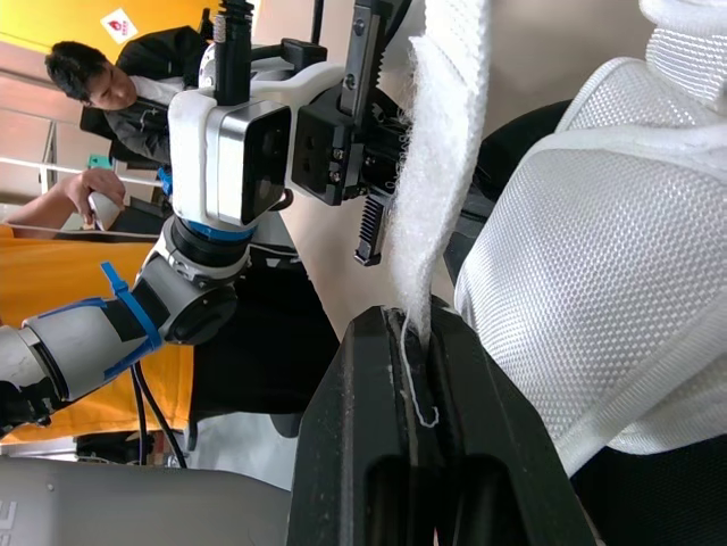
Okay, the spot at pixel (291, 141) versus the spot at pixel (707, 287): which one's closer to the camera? The spot at pixel (707, 287) is in front.
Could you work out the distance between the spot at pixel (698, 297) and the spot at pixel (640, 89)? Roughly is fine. I get 7cm.
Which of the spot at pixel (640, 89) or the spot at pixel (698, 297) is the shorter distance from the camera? The closer one is the spot at pixel (698, 297).
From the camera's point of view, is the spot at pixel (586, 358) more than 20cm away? No.
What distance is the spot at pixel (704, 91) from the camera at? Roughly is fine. About 11cm from the camera.
